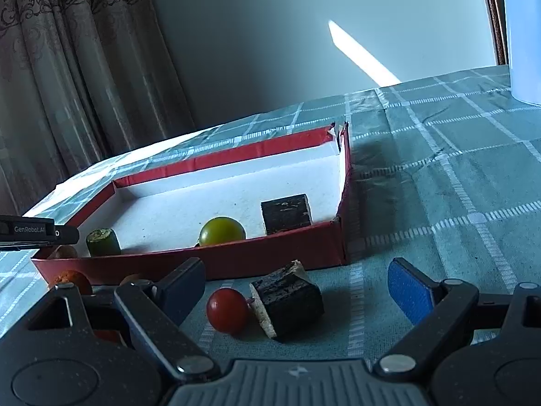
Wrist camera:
Hey, how wide's the red tomato near (228, 309)? -> 3 cm
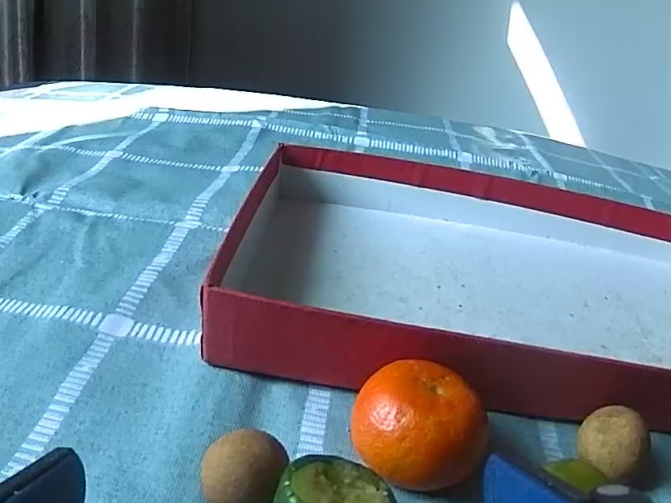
Hey, how wide's the orange near (419, 424)? -> 4 cm
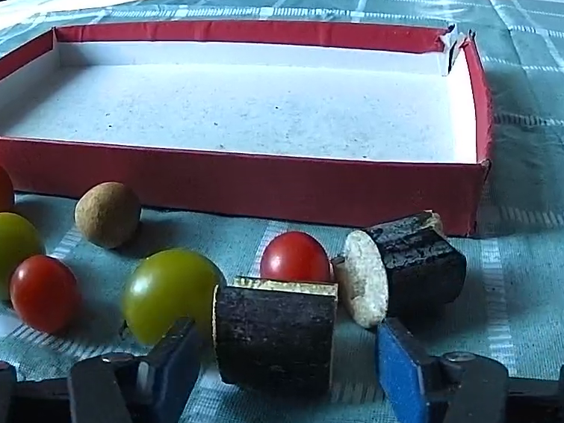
Hey, how wide's the dark upright chunk near (276, 338)? -> 3 cm
